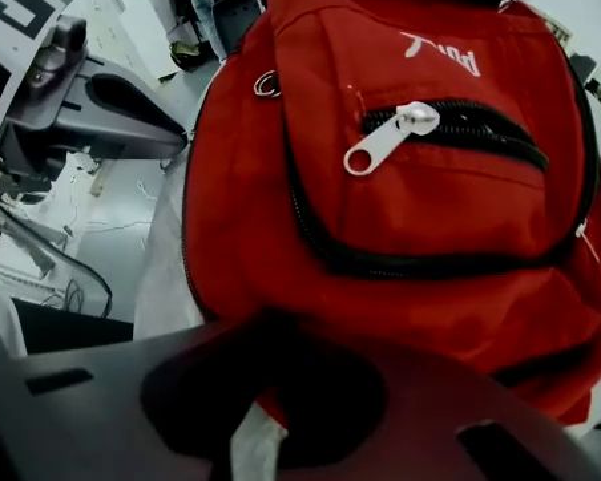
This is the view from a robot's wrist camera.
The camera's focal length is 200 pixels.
Checking the backpack at 435,207 against the point at 177,118, the farther from the camera turns out to be the point at 177,118.
The distance between the lens and the point at 293,169 is 10.2cm.
Along the camera's viewing axis, the point at 273,148 is 12.3cm out.
The camera's distance to the point at 375,249 comes out to 9.2cm.
In this image, the depth of the point at 130,75 is roughly 9.6cm.
From the lens, the point at 271,162 is about 12.0cm away.
